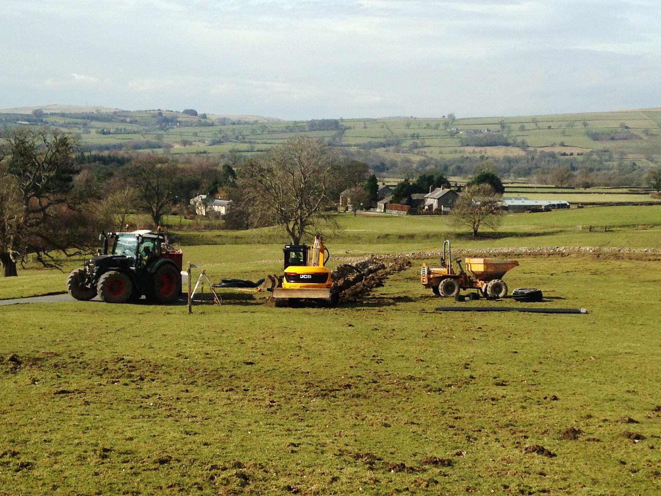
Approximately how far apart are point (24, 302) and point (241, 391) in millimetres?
15888

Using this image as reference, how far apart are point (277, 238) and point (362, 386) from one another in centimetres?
6143

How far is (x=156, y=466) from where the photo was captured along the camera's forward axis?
10.3m

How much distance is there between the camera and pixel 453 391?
51.3 ft

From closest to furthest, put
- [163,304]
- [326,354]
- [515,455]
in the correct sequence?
[515,455] < [326,354] < [163,304]

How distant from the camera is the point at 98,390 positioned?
1469cm

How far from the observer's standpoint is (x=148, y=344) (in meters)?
19.6

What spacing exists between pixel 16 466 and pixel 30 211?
4573 cm

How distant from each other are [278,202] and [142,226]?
2265 cm

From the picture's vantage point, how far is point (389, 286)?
36457 millimetres

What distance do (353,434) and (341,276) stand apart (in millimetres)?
23841

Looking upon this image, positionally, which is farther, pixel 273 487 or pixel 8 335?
pixel 8 335

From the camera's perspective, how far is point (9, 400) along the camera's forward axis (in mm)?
13472

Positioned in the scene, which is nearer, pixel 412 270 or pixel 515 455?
pixel 515 455

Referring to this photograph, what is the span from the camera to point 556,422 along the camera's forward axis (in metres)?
13.4

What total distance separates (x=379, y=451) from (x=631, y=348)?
11.6 m

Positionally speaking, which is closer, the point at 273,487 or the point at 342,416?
the point at 273,487

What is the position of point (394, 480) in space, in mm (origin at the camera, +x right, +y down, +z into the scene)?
(905, 3288, 10237)

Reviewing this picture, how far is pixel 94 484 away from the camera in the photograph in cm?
950

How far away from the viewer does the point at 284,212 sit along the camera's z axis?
197 ft

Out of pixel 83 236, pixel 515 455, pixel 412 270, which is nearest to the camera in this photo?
pixel 515 455

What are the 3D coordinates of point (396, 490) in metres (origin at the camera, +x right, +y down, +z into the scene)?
(0.90, 3.30, 9.85)

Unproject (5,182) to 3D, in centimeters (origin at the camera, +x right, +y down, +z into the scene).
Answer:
(-2317, -463, 5194)
